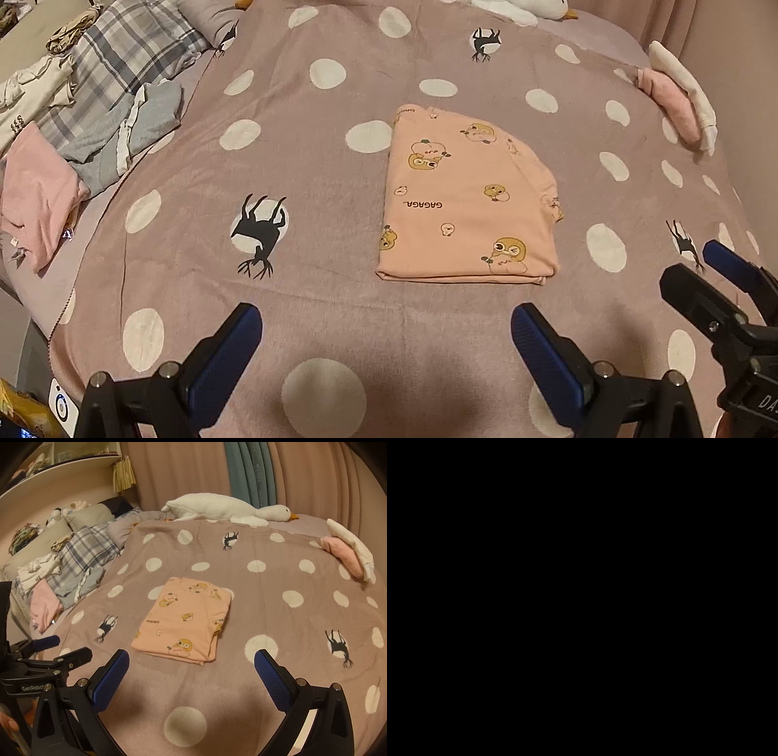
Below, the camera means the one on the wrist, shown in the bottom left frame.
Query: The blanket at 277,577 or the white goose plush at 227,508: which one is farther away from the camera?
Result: The white goose plush is deeper.
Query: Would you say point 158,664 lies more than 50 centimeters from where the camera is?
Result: no
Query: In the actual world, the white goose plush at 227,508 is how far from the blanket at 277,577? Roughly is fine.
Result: I'd say 47 centimeters.
